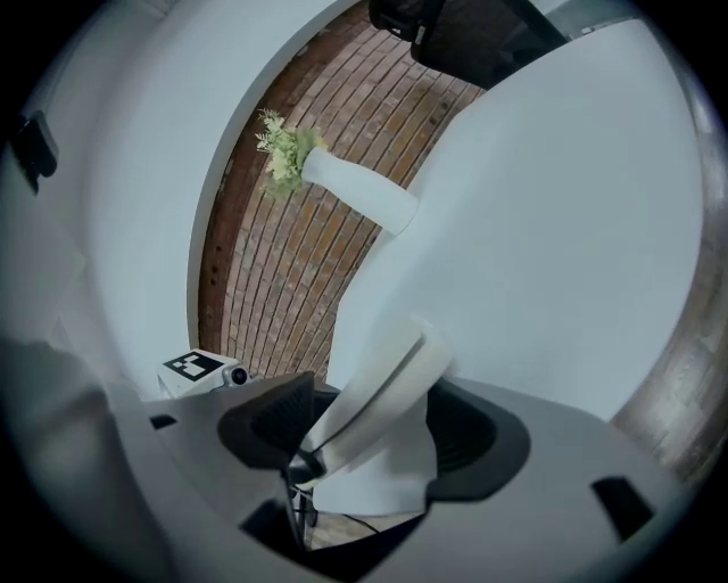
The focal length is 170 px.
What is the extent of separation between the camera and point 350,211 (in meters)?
0.654

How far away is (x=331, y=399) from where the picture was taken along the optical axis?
0.151 meters

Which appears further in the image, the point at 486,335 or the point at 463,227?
the point at 463,227

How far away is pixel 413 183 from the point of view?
46.2 cm

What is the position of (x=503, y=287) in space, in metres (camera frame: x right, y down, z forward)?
(0.094, -0.002, 0.100)

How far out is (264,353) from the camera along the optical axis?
0.953 m

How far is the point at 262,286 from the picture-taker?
2.528 feet

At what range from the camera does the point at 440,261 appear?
183 millimetres

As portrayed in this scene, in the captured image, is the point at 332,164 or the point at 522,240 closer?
the point at 522,240

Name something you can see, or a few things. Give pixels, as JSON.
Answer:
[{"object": "case", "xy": [391, 392]}]

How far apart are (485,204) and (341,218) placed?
0.598 m

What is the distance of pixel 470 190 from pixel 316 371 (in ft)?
3.809

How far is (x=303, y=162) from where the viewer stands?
272mm

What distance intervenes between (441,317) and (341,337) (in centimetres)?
30.3

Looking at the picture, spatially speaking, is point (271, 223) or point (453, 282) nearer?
point (453, 282)

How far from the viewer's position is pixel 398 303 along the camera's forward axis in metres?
0.229

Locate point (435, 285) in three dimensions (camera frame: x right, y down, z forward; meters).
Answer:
(0.073, -0.005, 0.174)

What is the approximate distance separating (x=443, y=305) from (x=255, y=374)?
1.369 metres
